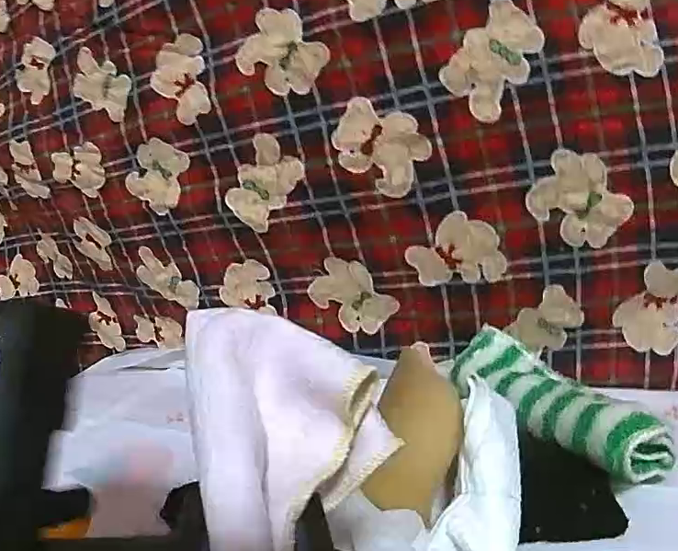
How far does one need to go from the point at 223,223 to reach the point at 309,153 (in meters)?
0.105

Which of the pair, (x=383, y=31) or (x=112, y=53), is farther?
(x=112, y=53)

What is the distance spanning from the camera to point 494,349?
0.408m

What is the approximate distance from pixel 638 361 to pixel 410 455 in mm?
233

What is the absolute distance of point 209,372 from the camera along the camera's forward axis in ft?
0.387

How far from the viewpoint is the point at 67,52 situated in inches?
19.03

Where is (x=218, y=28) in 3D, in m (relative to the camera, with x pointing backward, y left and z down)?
(-0.419, 0.089, -0.202)

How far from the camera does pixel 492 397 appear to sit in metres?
0.271

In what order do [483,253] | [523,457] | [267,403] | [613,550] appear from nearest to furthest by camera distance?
1. [267,403]
2. [613,550]
3. [523,457]
4. [483,253]

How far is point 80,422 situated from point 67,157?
0.881 ft

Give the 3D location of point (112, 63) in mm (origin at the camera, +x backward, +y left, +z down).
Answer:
(-468, 199, -204)

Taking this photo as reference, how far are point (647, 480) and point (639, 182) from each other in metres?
0.193

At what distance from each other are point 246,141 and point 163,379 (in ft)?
0.842

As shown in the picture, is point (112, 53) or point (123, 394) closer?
point (112, 53)

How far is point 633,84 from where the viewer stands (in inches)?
12.88

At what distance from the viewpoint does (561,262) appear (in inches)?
15.49

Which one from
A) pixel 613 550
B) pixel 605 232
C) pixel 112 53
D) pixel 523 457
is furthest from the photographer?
pixel 112 53

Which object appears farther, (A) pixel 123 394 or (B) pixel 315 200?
(A) pixel 123 394

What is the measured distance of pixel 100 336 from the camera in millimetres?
649

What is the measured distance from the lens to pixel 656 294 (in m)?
0.373

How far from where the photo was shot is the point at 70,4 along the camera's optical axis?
46.6 centimetres

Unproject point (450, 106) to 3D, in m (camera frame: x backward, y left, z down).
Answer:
(-0.378, -0.080, -0.118)

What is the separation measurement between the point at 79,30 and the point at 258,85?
0.210 meters
